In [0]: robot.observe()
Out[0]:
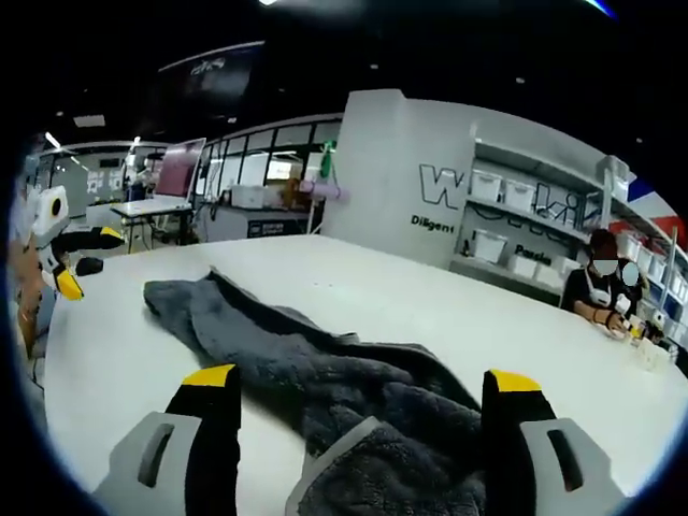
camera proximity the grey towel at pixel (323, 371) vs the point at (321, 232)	the grey towel at pixel (323, 371)
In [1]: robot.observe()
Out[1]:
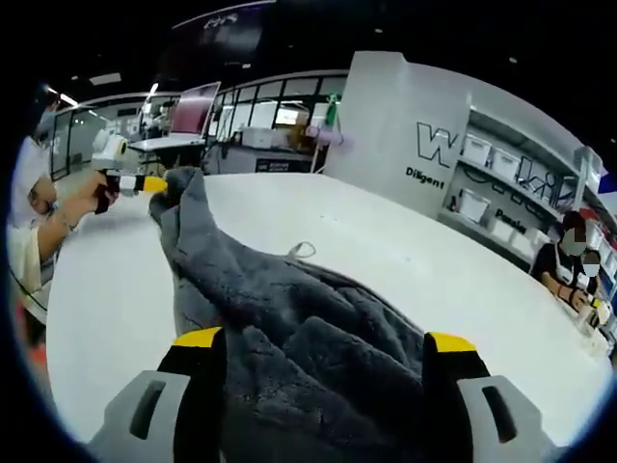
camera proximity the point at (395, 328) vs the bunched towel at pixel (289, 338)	the bunched towel at pixel (289, 338)
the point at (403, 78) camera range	1.92 m
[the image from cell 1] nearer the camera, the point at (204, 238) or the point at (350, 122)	the point at (204, 238)
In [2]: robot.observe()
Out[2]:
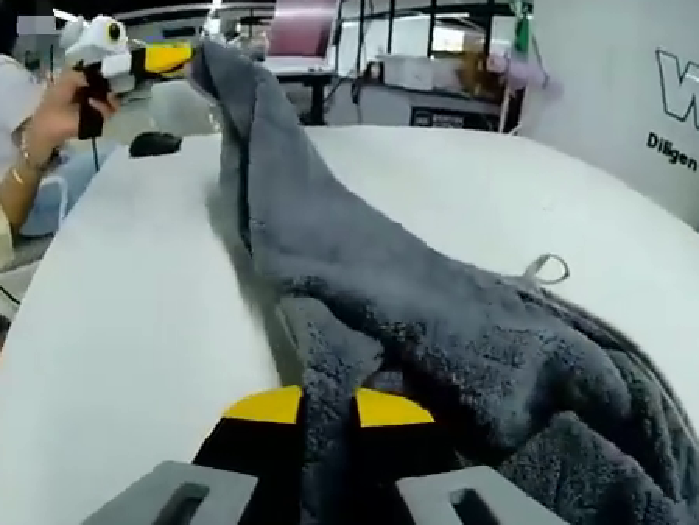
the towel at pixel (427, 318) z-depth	0.15 m
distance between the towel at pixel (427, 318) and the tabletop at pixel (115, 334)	0.18 m
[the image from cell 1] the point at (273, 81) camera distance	3.88 m
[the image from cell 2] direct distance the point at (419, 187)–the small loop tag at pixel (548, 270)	0.20 m
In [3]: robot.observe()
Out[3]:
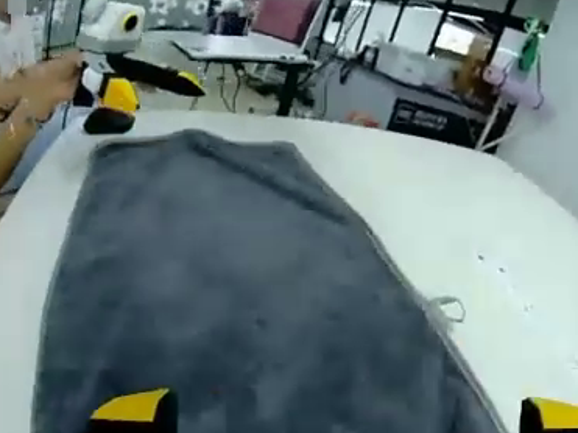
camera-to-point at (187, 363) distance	0.19 m
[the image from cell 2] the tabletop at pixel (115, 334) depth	0.16 m
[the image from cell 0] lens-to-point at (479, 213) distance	2.28 m
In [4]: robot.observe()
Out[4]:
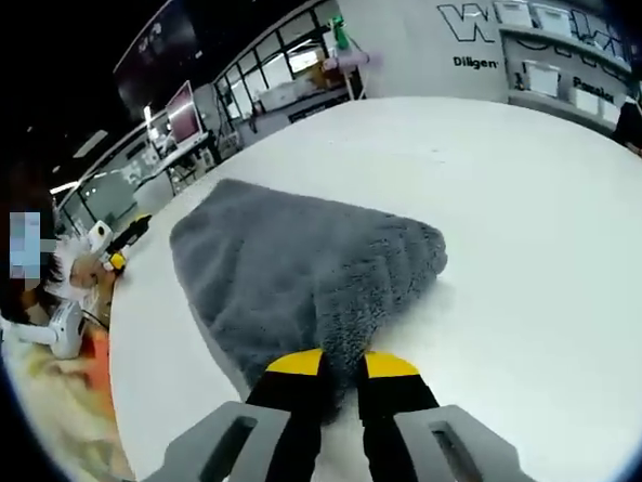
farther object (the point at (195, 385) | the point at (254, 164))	the point at (254, 164)
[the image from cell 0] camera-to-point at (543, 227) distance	1.94 m
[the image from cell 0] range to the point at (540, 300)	2.00 m
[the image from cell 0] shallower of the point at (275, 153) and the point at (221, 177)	the point at (275, 153)
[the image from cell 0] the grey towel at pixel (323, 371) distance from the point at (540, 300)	2.82 m
